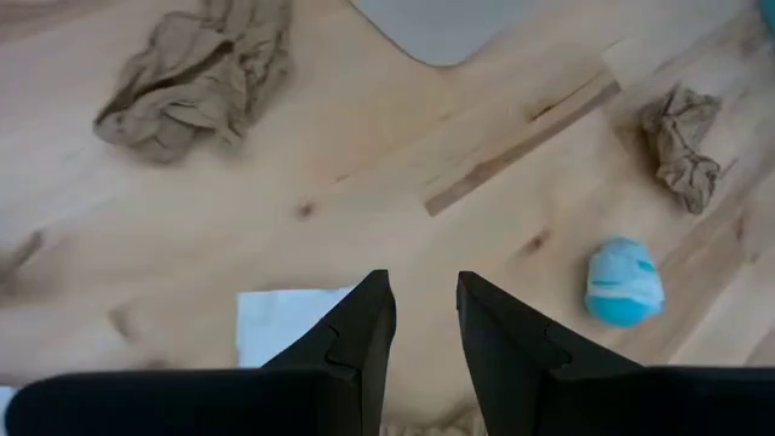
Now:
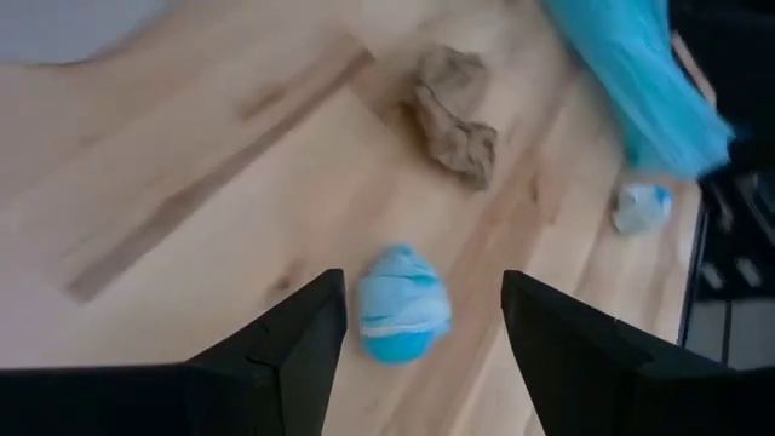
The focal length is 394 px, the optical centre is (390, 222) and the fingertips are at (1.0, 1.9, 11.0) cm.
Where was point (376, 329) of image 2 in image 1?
[608, 291]
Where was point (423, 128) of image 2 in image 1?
[657, 151]
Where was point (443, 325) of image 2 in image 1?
[657, 306]
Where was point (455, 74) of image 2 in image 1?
[692, 111]
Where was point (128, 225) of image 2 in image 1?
[457, 176]
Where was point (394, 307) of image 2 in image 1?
[625, 277]
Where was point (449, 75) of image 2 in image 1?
[686, 111]
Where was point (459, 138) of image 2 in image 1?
[686, 165]
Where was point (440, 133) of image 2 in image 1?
[673, 158]
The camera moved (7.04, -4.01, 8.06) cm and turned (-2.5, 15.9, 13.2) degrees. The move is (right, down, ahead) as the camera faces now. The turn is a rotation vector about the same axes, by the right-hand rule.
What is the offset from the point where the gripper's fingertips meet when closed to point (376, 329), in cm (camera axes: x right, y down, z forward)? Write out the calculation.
In image 1: (608, 291)
Lens distortion: small
With the camera's turn undone = (608, 291) rotated by (2.5, -15.9, -13.2) degrees = (488, 233)
Shift in x = 488 - 376 = 112 px
Pixels from centre = 488 - 390 = 98 px
Depth = (focal length * move right - pixels from centre * move ahead) / shift = (394 * 7.04 - 98 * 8.06) / 112 = (2773.76 - 789.88) / 112 = 1983.88 / 112 = 17.7 cm
Right of the camera = (x - centre x) * depth / focal length = (376 - 390) * 17.7 / 394 = -0.6 cm
Down from the camera = (y - centre y) * depth / focal length = (329 - 222) * 17.7 / 394 = 4.8 cm
Offset = (right, down, depth) - fingertips = (-0.6, 4.8, 17.7) - (1.0, 1.9, 11.0) = (-1.6, 2.9, 6.7) cm
Would closing now pinch that exact spot? no
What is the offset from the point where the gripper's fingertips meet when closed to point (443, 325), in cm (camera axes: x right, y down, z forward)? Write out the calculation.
In image 1: (657, 306)
Lens distortion: small
With the camera's turn undone = (657, 306) rotated by (2.5, -15.9, -13.2) degrees = (528, 235)
Shift in y = 235 - 325 = -90 px
Pixels from centre = 235 - 222 = 13 px
Depth = (focal length * move down - pixels from centre * move ahead) / shift = (394 * (-4.01) - 13 * 8.06) / (-90) = (-1579.94 - 104.78) / (-90) = -1684.72 / (-90) = 18.7 cm
Right of the camera = (x - centre x) * depth / focal length = (443 - 390) * 18.7 / 394 = 2.5 cm
Down from the camera = (y - centre y) * depth / focal length = (325 - 222) * 18.7 / 394 = 4.9 cm
Offset = (right, down, depth) - fingertips = (2.5, 4.9, 18.7) - (1.0, 1.9, 11.0) = (1.5, 3.0, 7.7) cm
Would closing now pinch that exact spot? no
